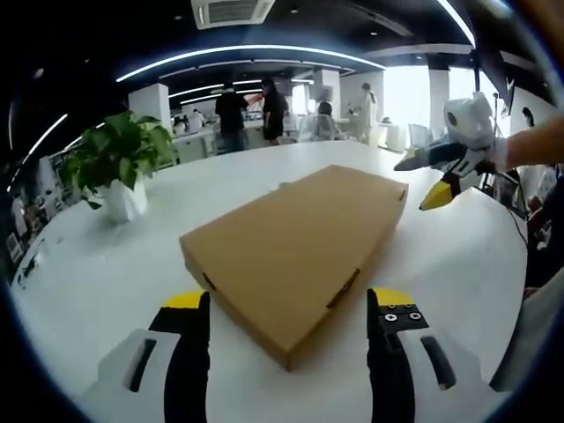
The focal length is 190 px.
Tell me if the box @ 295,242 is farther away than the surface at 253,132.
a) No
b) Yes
a
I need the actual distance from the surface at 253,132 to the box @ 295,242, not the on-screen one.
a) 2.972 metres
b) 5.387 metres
a
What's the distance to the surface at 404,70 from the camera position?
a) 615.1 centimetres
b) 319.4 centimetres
b
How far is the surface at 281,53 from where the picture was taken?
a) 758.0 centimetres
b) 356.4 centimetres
b
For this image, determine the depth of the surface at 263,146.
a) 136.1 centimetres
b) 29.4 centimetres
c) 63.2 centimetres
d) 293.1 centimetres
d
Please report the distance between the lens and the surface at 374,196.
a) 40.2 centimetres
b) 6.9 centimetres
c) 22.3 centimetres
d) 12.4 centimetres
c
